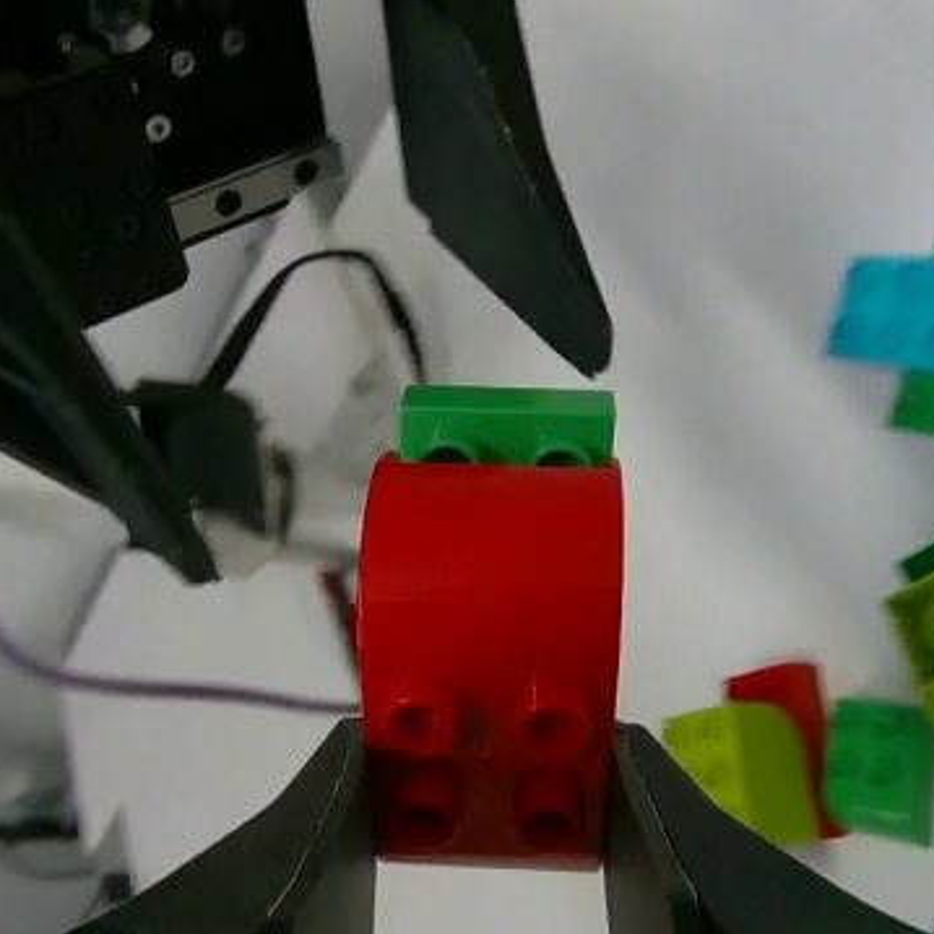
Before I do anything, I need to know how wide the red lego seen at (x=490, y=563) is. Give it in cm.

3.1 centimeters

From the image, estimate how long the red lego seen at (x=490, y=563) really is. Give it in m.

0.051 meters.

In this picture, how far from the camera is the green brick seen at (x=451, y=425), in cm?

Approximately 14.4 centimeters.

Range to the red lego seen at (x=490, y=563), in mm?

121 millimeters or so.

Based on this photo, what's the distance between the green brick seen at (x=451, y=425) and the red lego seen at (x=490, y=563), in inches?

I get 1.2 inches.

